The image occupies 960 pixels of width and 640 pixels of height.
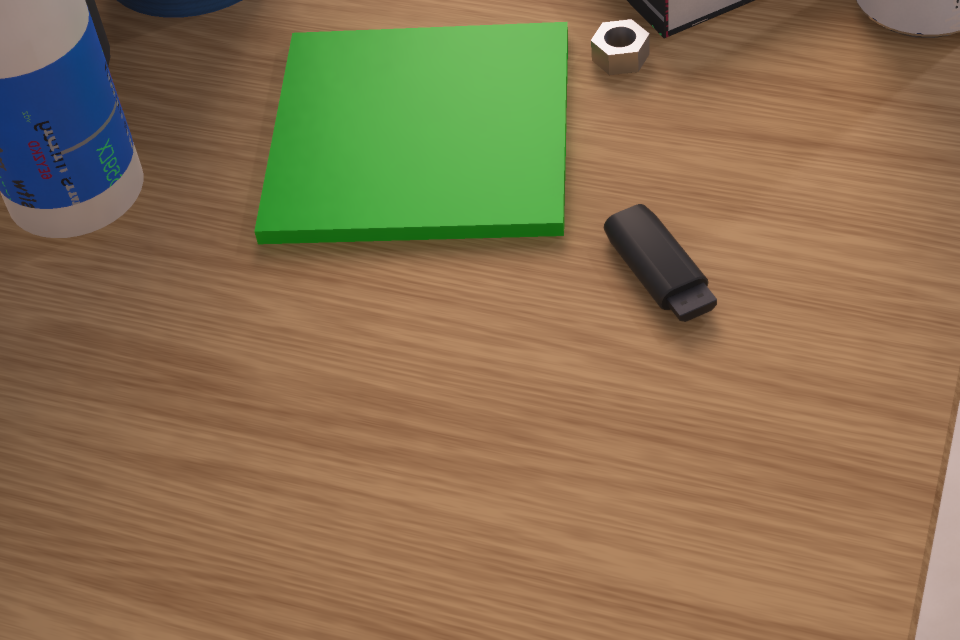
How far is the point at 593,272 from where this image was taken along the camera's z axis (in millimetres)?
555

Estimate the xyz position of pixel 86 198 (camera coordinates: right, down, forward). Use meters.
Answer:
(-0.139, -0.043, 0.578)

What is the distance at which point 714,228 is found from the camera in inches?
22.17

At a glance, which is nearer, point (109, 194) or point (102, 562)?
point (102, 562)

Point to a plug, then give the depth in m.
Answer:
(660, 262), 0.541 m

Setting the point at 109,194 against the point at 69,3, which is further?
the point at 109,194

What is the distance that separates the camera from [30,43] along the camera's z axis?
20.70 inches

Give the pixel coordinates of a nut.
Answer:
[620,47]

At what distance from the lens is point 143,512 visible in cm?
50.6

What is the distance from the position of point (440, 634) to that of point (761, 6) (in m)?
0.298

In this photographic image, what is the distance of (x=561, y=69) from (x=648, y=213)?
8.6cm

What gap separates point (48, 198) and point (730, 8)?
10.59 inches

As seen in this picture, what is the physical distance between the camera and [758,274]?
0.547 m

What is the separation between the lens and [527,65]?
0.618 m

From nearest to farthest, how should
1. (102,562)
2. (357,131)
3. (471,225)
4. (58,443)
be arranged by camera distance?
(102,562) < (58,443) < (471,225) < (357,131)

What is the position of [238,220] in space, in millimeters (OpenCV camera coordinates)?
(-87, -36, 587)

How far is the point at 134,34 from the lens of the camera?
662 mm

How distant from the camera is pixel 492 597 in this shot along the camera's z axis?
475 mm
